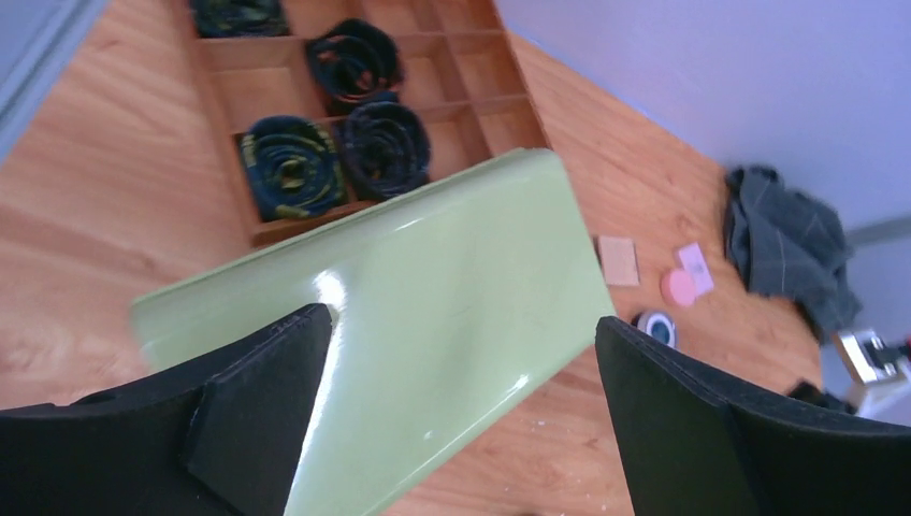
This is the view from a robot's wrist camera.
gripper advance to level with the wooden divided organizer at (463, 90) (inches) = 15.6
